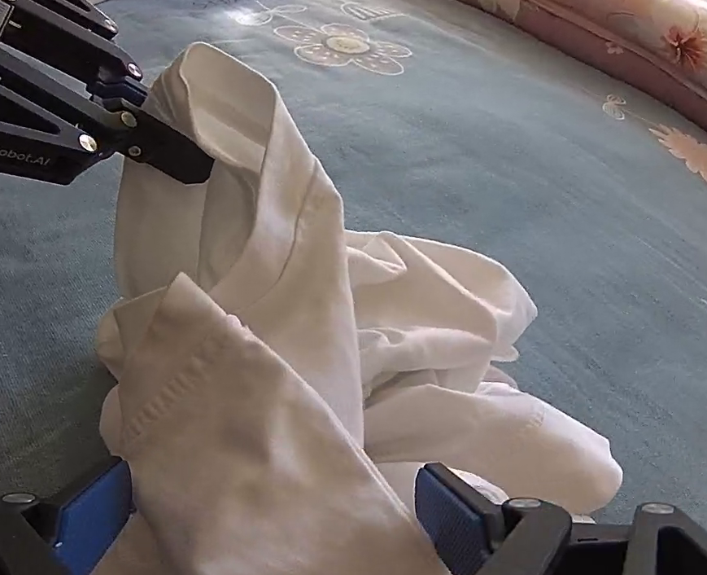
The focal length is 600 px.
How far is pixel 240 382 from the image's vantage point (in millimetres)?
137

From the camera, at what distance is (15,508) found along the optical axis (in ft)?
0.273

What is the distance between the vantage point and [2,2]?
18.3cm

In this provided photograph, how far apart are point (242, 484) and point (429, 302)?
3.86 inches

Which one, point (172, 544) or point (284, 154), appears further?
point (284, 154)

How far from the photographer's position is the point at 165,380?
14.5 cm

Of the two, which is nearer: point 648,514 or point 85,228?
point 648,514

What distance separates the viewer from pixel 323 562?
0.404ft

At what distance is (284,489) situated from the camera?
128 mm

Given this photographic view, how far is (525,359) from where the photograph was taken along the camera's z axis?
335mm

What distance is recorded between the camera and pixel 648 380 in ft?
1.125

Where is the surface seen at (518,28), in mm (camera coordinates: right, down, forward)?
(304, -462, 991)

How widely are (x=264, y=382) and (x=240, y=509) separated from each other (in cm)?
2.9

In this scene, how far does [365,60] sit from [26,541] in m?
0.664

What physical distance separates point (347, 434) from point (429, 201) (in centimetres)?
32.7

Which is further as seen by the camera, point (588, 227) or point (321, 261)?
point (588, 227)

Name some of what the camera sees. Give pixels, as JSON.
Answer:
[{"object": "crumpled white garment", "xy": [296, 357]}]

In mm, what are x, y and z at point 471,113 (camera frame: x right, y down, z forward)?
(123, -177, 597)
